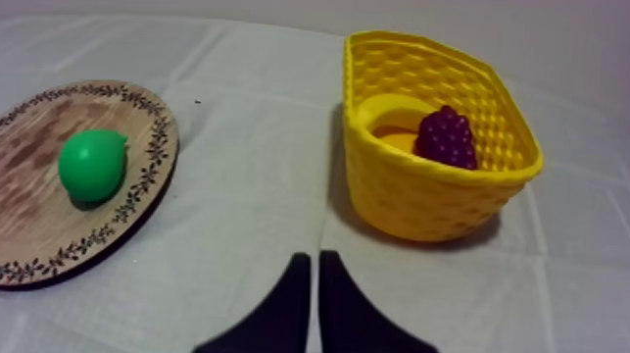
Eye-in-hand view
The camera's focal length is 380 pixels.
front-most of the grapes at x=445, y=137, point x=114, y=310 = Point x=114, y=310
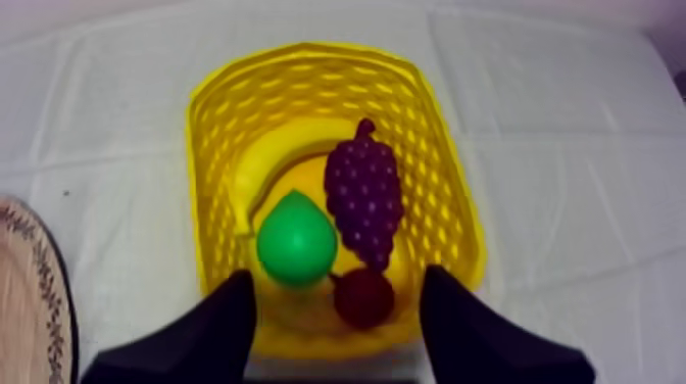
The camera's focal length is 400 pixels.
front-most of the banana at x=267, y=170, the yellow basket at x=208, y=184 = The yellow basket
